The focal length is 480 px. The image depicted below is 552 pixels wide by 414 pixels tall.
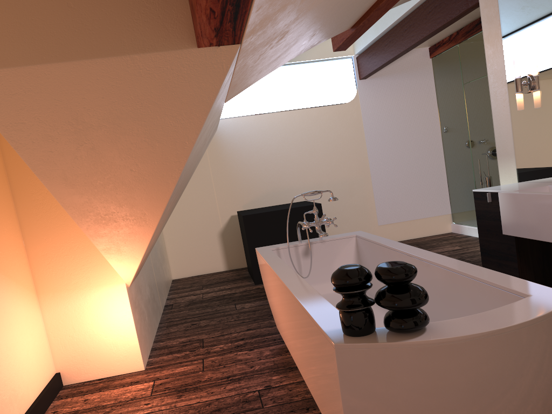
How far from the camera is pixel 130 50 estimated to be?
4.48 ft

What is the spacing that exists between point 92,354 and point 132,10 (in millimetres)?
2422

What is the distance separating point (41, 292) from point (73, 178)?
1.48 m

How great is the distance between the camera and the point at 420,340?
1.33 metres

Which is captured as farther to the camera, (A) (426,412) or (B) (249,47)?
(B) (249,47)

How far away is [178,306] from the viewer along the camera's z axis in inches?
186

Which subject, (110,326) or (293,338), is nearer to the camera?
(293,338)

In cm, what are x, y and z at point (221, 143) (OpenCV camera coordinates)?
(-69, -105, 606)

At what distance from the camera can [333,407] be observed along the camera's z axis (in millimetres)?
1669

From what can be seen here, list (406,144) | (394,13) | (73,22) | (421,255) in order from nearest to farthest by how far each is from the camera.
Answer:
(73,22), (421,255), (394,13), (406,144)

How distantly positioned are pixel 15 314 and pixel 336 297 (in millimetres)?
1931

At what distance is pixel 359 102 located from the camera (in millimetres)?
6299

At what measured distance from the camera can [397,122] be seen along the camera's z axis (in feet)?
21.0

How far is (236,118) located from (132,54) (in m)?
4.78

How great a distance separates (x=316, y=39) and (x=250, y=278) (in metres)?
3.31

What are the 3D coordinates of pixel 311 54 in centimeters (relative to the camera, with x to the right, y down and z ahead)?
(46, -221, 617)

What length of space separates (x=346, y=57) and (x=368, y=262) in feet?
12.9

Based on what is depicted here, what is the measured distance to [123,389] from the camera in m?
2.94

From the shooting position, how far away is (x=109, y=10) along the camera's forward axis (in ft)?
4.44

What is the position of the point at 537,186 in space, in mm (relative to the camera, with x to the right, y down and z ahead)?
(1633, -246, 2986)

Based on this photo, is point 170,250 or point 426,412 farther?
point 170,250

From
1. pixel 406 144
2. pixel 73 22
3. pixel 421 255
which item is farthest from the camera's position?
pixel 406 144

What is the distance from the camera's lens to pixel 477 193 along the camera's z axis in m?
3.35
